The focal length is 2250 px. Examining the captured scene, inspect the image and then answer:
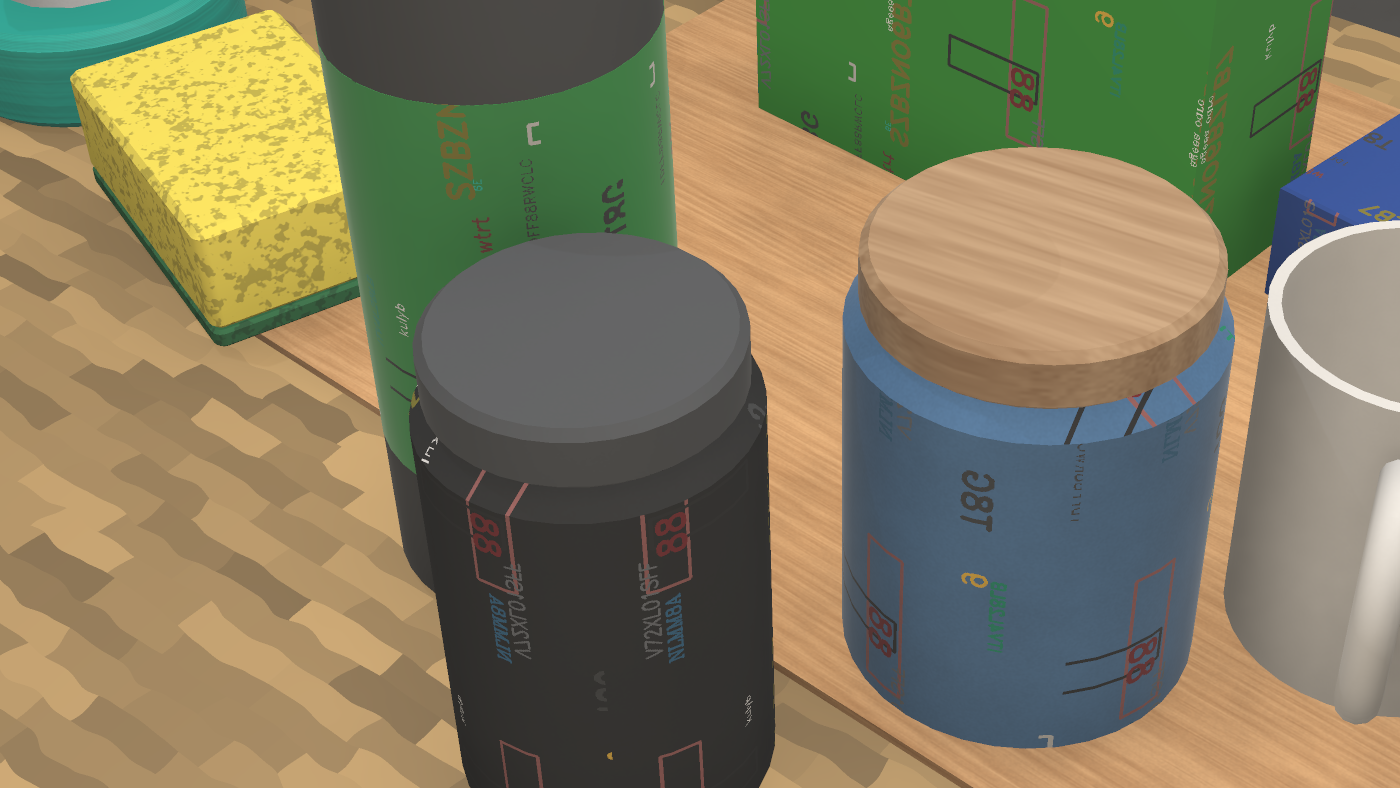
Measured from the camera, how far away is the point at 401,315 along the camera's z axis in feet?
1.665

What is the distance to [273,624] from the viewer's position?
1.851ft

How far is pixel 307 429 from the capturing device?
0.623 m

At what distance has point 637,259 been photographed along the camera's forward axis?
18.23 inches

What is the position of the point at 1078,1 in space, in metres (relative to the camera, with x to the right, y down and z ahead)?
(0.103, -0.107, 0.611)

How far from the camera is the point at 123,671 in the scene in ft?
1.816

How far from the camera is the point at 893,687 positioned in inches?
20.46

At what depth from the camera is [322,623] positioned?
1.850 feet

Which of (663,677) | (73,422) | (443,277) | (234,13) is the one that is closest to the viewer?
(663,677)

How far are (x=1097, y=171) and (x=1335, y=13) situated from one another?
1.670 meters

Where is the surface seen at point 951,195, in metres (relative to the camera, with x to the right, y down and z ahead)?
(0.055, -0.043, 0.488)

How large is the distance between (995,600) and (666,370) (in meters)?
0.098

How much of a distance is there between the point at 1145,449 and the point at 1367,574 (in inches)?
2.06

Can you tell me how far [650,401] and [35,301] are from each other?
31.2 centimetres

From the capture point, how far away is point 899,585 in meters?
0.498

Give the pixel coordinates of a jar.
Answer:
(1030, 442)

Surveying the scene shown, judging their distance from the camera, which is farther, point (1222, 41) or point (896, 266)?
point (1222, 41)

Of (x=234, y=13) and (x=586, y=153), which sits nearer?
(x=586, y=153)
